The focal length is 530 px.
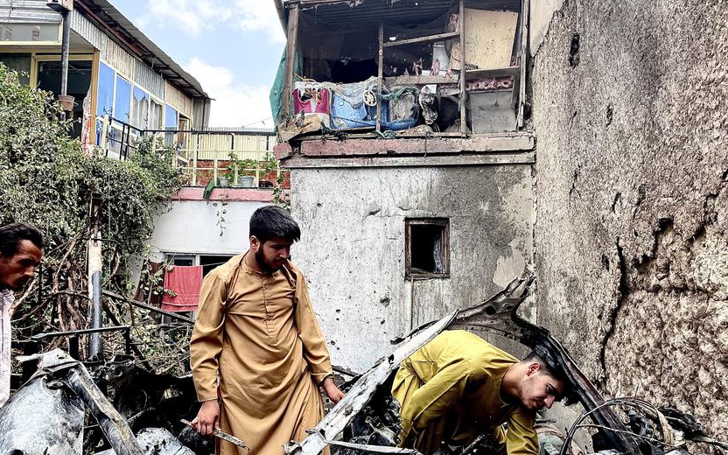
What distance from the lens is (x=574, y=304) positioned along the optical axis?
445 centimetres

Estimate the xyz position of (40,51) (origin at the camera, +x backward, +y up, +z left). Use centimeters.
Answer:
(-1378, 457, 838)

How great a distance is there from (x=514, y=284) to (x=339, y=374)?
13.3ft

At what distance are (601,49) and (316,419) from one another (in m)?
3.24

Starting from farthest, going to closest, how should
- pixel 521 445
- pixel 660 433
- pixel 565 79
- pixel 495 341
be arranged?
pixel 495 341, pixel 565 79, pixel 521 445, pixel 660 433

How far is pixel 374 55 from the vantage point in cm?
895

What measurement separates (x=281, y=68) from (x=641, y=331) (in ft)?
20.5

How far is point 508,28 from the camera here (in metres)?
7.33

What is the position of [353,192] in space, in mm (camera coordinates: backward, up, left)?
(-6871, 448, 141)

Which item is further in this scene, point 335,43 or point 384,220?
point 335,43

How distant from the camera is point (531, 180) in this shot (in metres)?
6.48

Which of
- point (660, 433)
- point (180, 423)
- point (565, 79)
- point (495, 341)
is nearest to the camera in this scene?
point (660, 433)

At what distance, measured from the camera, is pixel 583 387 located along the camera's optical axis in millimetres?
2309

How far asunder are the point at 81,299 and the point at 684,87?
7.74 m

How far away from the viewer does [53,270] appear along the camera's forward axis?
7617 mm

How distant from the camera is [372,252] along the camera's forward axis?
22.2 ft

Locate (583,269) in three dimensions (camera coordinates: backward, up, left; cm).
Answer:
(-423, -33, -176)

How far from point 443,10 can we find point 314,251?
403 cm

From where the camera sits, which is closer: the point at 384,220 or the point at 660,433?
the point at 660,433

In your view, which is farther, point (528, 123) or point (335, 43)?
point (335, 43)

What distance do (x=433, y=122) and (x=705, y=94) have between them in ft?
15.7

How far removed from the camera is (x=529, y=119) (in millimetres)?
6686

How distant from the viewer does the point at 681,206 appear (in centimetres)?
261
